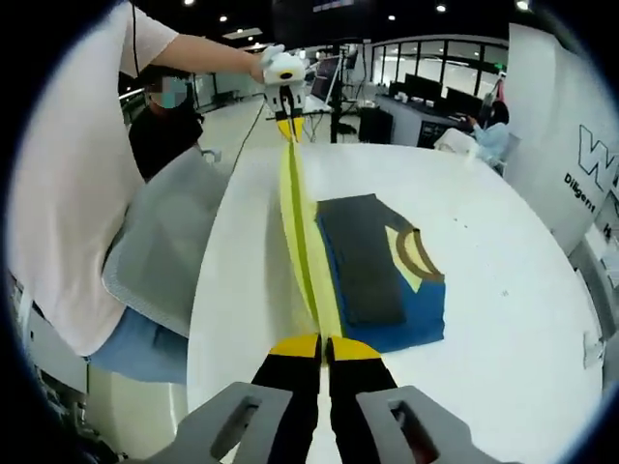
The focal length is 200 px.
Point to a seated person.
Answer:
[488, 130]

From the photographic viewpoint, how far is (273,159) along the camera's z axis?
0.644 meters

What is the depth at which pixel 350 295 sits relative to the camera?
0.315 m

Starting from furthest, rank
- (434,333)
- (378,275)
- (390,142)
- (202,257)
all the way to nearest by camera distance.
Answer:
(390,142) → (202,257) → (378,275) → (434,333)

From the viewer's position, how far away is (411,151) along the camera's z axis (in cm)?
73.5

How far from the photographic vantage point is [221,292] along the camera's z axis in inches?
12.45

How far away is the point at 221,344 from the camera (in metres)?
0.255

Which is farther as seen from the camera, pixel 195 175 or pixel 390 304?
pixel 195 175

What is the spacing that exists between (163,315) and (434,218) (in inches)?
23.23

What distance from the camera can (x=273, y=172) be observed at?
0.582 m

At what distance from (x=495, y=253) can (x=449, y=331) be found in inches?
10.76

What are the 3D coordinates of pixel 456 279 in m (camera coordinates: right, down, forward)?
(0.263, 0.073, 0.329)

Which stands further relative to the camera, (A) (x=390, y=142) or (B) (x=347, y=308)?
(A) (x=390, y=142)

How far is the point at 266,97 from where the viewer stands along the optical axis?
12.69 inches

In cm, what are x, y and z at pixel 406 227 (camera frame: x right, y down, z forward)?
(18.6, -3.1, 41.8)

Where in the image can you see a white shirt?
(67, 193)

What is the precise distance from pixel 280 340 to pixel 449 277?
31.9 centimetres

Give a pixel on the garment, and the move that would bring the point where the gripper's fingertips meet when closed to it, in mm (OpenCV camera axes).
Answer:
(382, 275), offset (94, 3, 210)

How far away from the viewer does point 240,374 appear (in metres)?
0.227

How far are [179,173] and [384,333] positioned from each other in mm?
536
